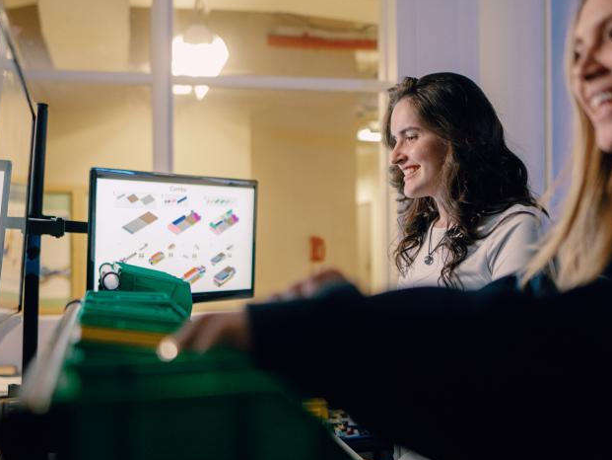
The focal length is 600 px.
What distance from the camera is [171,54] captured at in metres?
3.17

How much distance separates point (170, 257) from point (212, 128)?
3.65 metres

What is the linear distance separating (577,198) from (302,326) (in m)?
0.61

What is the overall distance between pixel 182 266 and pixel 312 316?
4.56ft

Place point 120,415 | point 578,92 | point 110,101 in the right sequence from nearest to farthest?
point 120,415
point 578,92
point 110,101

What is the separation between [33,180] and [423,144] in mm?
1019

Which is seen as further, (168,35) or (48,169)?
(48,169)

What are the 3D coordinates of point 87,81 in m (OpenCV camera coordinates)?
(-1.13, -0.76, 3.07)

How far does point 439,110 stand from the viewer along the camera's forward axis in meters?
1.68

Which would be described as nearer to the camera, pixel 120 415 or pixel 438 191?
pixel 120 415

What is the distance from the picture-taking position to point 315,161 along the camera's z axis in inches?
233

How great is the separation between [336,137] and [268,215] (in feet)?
3.54

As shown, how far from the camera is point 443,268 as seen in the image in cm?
156

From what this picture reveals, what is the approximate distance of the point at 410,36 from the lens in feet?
10.8

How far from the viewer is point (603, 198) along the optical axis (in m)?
0.86

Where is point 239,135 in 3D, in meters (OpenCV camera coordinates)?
(-0.59, -0.83, 5.36)

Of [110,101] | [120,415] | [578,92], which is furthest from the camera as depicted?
[110,101]

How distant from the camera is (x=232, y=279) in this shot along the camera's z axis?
6.36ft

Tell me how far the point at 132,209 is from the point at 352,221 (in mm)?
4414

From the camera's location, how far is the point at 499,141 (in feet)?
5.56

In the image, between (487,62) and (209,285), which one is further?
(487,62)

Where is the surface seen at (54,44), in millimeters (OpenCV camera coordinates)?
(-1806, -1325, 4268)

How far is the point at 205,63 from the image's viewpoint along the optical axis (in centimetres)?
340
